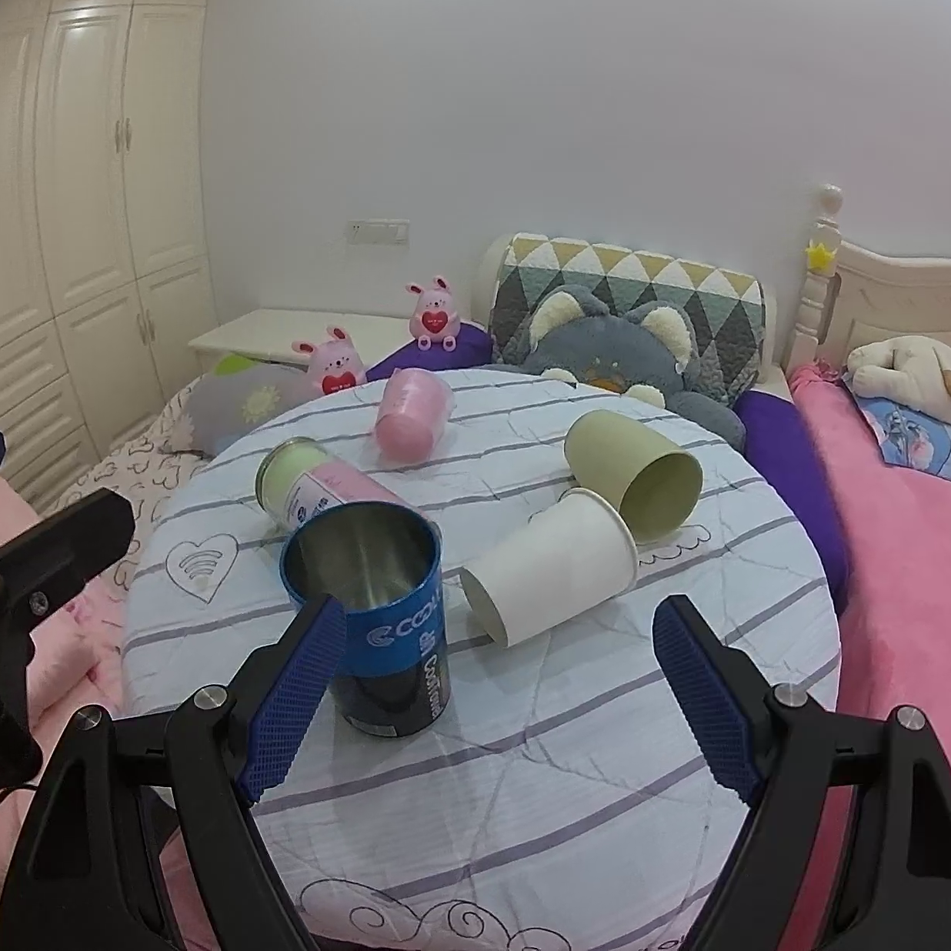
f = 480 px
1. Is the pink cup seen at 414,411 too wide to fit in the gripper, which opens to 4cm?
Yes
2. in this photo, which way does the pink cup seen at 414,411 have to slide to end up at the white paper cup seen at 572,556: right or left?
Right
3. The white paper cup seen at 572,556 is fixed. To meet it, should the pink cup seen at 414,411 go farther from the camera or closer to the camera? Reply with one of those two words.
Closer
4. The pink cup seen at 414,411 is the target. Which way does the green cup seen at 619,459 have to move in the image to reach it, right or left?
Left
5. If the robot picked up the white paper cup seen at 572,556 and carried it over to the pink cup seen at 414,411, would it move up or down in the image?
Up
